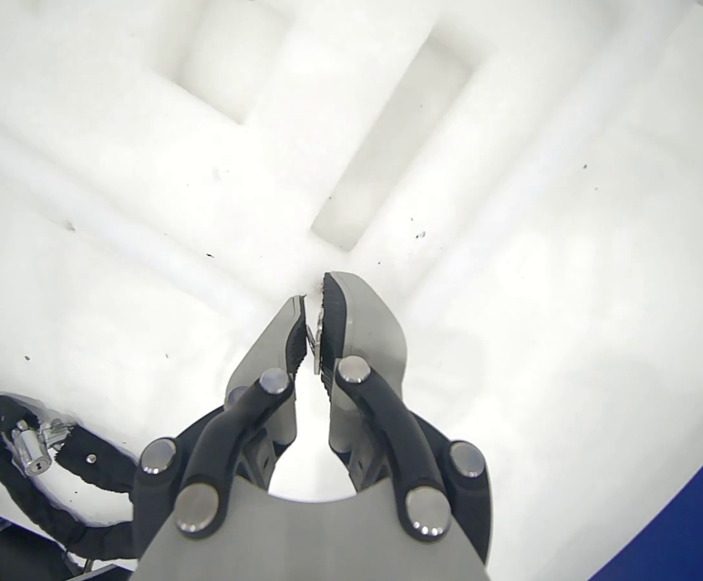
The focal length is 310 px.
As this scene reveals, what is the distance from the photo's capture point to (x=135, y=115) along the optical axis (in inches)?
5.23

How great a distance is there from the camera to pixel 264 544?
0.051 meters

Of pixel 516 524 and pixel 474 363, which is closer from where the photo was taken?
pixel 474 363

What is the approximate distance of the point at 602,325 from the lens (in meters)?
0.190

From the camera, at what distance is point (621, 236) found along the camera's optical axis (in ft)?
0.568

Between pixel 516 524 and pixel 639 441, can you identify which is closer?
pixel 639 441

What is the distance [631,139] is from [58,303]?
37.4cm

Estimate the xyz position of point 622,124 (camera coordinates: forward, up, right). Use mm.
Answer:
(153, 83, 136)

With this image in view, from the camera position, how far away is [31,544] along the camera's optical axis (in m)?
0.625

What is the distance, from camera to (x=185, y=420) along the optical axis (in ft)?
0.760

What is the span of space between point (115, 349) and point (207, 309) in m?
0.088

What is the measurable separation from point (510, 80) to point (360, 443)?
0.161 meters

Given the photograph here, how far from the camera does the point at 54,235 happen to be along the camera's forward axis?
184mm

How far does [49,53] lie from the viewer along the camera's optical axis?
4.76 inches

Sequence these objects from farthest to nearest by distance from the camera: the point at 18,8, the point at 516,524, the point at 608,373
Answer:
the point at 516,524
the point at 608,373
the point at 18,8

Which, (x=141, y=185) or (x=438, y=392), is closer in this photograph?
(x=141, y=185)

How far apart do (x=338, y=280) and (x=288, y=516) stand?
79mm

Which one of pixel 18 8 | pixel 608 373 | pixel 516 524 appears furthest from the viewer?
pixel 516 524

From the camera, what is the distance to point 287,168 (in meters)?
0.148

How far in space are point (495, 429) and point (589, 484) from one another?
98 mm

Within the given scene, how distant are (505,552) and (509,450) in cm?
12.5

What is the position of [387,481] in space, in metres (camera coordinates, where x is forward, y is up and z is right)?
(0.064, -0.040, 0.007)

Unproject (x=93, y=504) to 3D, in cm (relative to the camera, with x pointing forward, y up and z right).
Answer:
(27.6, -22.6, -27.1)
